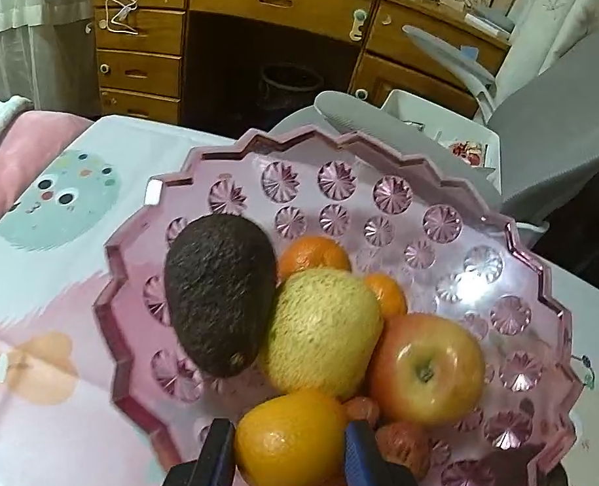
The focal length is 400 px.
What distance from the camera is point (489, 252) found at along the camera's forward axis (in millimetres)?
275

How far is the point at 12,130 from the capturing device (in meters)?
0.537

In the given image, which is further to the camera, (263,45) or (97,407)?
(263,45)

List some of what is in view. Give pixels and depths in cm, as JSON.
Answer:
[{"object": "pink bowl", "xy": [541, 305], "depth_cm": 23.8}, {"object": "orange", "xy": [289, 443], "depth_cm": 10.1}]

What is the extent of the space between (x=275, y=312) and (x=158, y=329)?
5.8 centimetres

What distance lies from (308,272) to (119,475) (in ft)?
0.490

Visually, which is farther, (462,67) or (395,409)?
(462,67)

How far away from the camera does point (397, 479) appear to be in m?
0.081

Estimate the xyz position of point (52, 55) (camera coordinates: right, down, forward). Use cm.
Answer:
(-78.2, -67.4, 105.2)

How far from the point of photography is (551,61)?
669mm

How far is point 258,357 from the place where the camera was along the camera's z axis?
0.194 metres

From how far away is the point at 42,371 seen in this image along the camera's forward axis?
20.1cm

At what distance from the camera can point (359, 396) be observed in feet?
0.622

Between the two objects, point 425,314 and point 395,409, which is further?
point 425,314

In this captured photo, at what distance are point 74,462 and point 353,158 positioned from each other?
0.274m

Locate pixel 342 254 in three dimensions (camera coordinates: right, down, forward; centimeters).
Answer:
(2.6, 0.7, 25.1)

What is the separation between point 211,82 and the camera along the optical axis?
1.335m

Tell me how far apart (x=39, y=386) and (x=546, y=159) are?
607 mm
